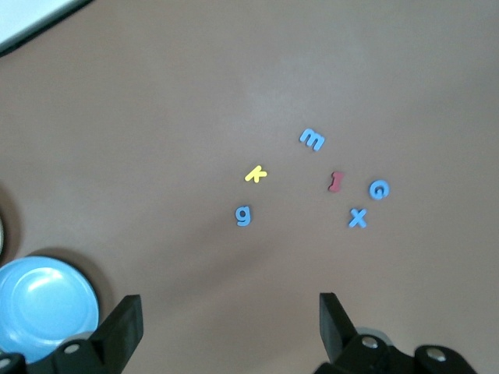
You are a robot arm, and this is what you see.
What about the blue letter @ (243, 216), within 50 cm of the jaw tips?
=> yep
